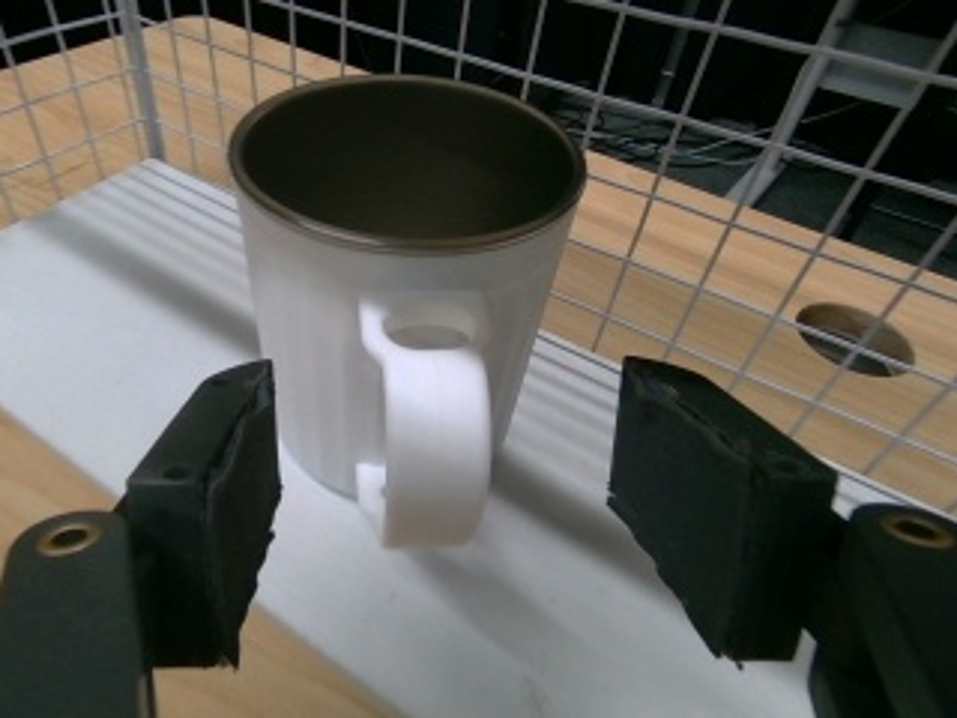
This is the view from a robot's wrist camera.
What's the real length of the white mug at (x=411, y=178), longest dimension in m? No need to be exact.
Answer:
0.12 metres
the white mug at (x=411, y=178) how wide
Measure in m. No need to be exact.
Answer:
0.07 metres
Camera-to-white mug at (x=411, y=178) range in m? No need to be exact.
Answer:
0.21 metres
